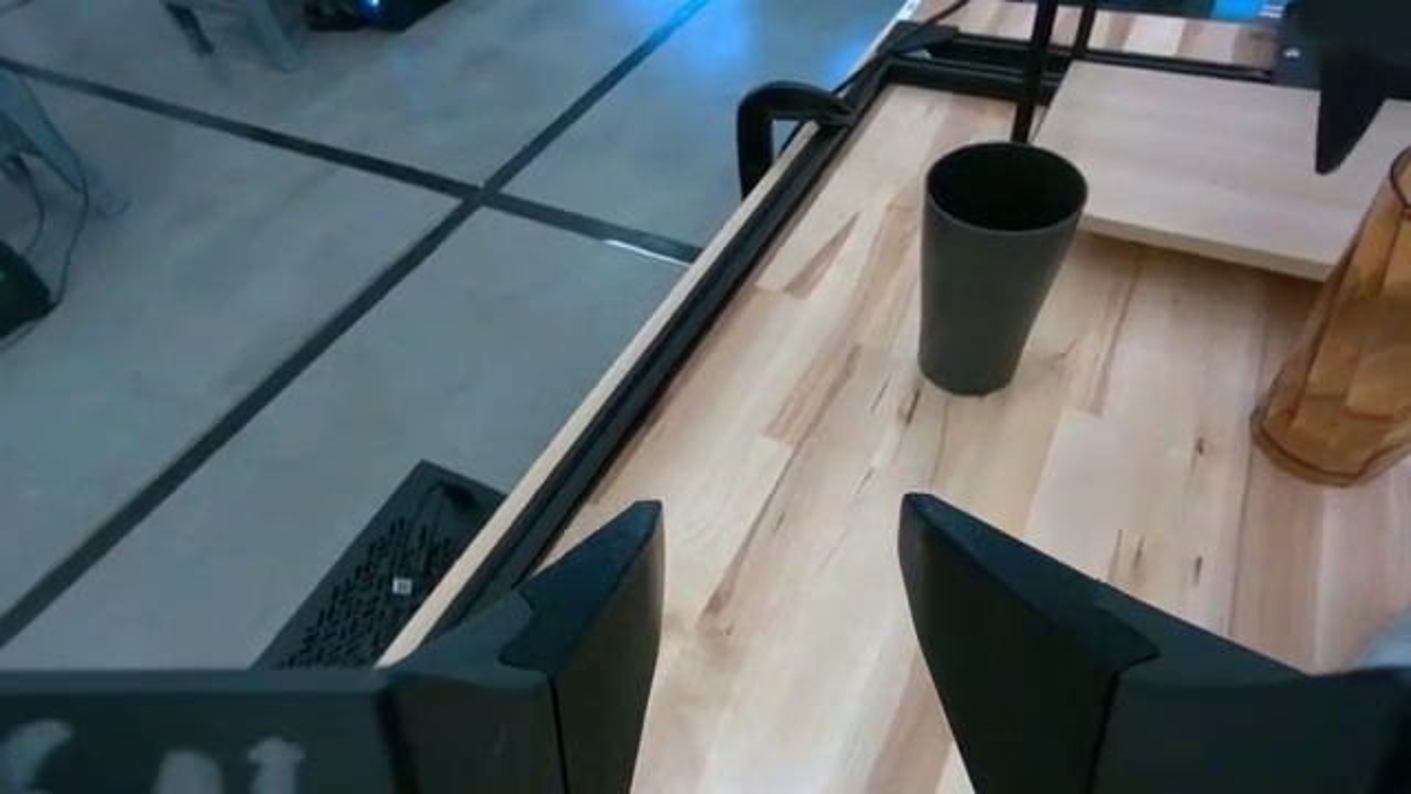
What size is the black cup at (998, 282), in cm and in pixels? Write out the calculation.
True span: about 14.1 cm
Endpoints: (990, 392), (1009, 143)
Span in pixels = sqrt((1009 - 990)^2 + (392 - 143)^2) = 250 px
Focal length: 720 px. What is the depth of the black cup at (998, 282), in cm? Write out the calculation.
Depth = focal length * true span / span in pixels = 720 * 14.1 / 250 = 40.6 cm
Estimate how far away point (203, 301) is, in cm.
201.6
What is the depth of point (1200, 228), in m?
0.440
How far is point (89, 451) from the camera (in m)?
1.697
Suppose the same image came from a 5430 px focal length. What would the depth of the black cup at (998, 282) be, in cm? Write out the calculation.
Depth = focal length * true span / span in pixels = 5430 * 14.1 / 250 = 306.3 cm
